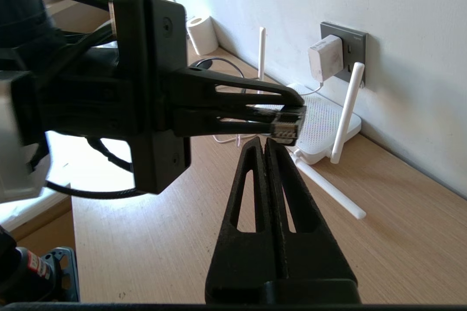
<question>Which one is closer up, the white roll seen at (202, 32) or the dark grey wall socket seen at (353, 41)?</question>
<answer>the dark grey wall socket</answer>
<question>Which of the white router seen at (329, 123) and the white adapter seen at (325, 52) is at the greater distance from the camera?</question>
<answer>the white router</answer>
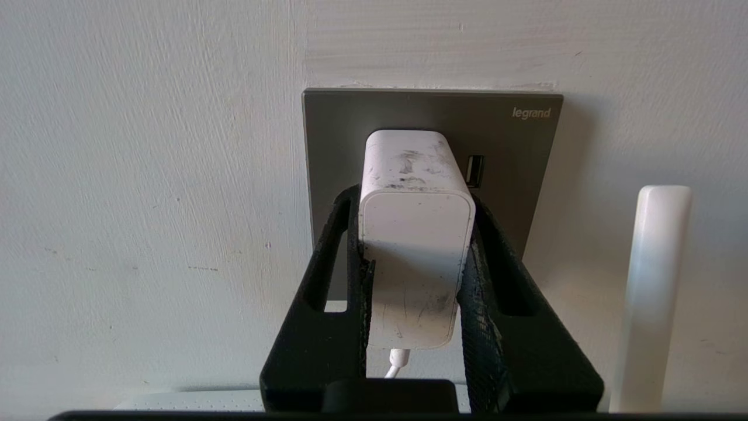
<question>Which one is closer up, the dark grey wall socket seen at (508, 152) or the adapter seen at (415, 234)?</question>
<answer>the adapter</answer>
